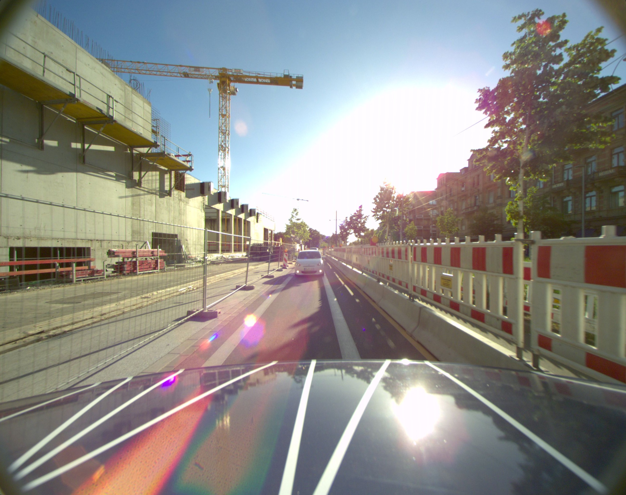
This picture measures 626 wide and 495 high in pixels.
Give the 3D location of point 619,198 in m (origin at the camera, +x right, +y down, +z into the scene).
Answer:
(30.29, -5.14, 21.80)

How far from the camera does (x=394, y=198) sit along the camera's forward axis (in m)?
14.3

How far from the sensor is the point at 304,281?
446 inches

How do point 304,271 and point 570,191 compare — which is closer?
point 304,271

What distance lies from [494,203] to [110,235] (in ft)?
160

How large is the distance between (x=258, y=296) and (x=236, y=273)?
243 inches

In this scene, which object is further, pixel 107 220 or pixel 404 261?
pixel 107 220

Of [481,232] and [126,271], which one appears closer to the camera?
[126,271]

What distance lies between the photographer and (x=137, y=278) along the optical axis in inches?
429

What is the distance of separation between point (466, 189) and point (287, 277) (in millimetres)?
46338

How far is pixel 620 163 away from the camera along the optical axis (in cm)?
2192

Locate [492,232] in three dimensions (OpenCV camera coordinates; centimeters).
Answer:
(2555, -251, 3143)

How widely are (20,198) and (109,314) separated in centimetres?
863

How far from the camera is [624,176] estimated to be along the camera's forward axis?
2080 centimetres

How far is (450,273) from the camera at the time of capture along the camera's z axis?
9.54ft

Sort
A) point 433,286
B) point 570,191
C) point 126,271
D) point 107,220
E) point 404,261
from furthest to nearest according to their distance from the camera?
1. point 570,191
2. point 107,220
3. point 126,271
4. point 433,286
5. point 404,261

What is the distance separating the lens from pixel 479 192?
132 feet

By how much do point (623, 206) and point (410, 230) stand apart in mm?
20195

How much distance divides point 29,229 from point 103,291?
17.0 feet

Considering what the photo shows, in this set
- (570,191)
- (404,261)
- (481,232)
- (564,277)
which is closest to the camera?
(564,277)

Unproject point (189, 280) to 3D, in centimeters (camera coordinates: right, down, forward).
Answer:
(-575, 141, 1012)

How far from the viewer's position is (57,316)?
4929 millimetres

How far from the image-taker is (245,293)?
8270 mm
